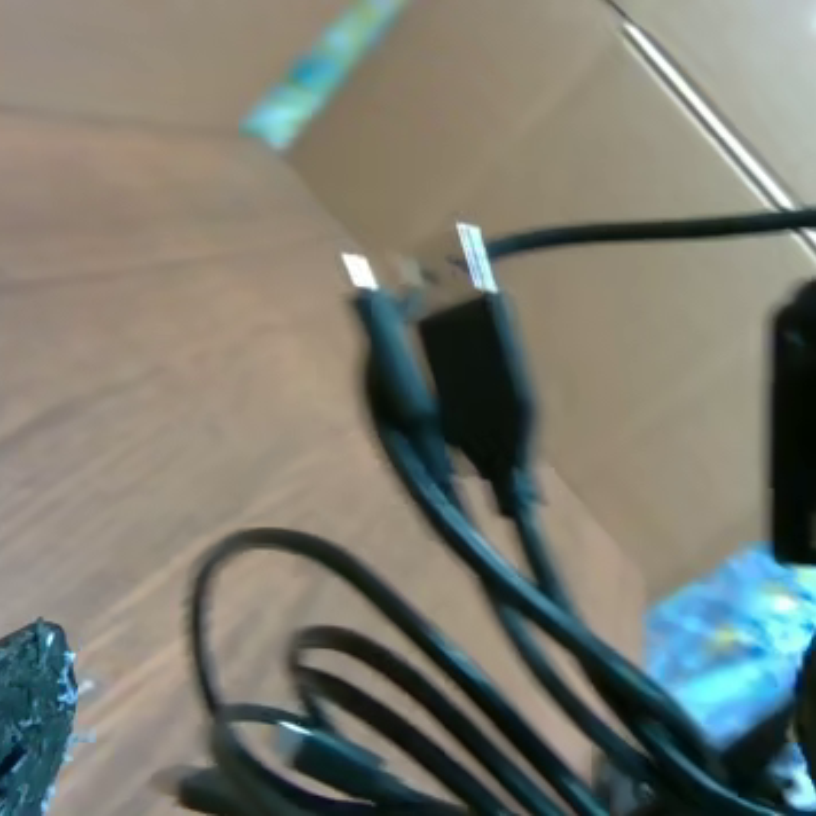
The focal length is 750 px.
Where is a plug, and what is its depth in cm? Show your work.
Pixel: (468, 333)
Opposite edges: (435, 381), (524, 361)
Size in the image = sqrt((524 - 435)^2 + (381 - 361)^2) = 91 px
Physical size: about 1.6 cm
Depth = focal length * physical size / size in the image = 750 * 1.6 / 91 = 13.2 cm
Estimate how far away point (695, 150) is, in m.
0.87
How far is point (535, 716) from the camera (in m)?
0.63
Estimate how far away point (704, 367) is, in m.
0.93
